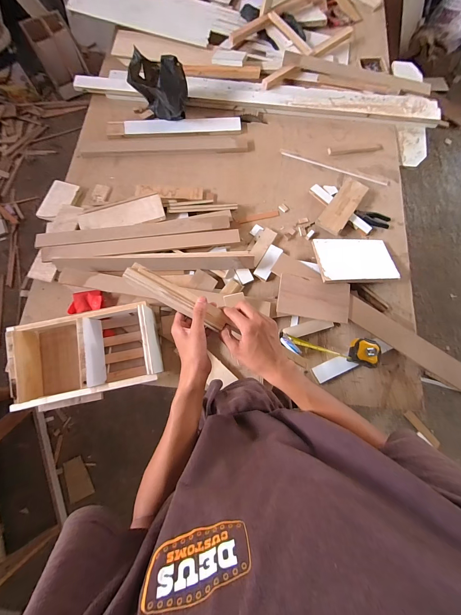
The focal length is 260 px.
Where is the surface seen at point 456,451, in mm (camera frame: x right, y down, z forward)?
(1282, 818, 1450)

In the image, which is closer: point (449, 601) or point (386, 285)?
point (449, 601)

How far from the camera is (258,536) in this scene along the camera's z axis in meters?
0.234

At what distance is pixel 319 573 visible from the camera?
0.199 metres

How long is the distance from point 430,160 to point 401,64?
43.54 inches

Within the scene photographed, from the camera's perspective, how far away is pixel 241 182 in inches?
36.76

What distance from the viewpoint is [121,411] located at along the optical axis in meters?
1.372

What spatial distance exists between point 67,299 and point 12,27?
90.44 inches

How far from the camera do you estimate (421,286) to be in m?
1.641

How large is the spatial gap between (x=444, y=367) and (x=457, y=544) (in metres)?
0.714

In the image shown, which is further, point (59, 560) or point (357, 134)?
point (357, 134)

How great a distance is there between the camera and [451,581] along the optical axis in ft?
0.599

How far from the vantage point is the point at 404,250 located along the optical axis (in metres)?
0.850

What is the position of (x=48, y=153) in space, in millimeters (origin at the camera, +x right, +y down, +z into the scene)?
(-1273, -1081, 1794)

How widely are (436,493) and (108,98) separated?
4.729ft

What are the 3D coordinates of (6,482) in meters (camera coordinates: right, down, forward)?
(-1.093, 0.857, 1.251)

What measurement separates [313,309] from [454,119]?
2.396m

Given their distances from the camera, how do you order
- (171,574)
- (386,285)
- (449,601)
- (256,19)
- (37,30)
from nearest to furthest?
(449,601)
(171,574)
(386,285)
(256,19)
(37,30)

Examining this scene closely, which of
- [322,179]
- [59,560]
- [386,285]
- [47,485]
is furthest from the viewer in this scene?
[47,485]

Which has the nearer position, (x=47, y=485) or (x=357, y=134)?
(x=357, y=134)

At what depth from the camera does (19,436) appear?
1.315m

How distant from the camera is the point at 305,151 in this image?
958mm

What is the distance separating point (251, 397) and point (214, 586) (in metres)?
0.350
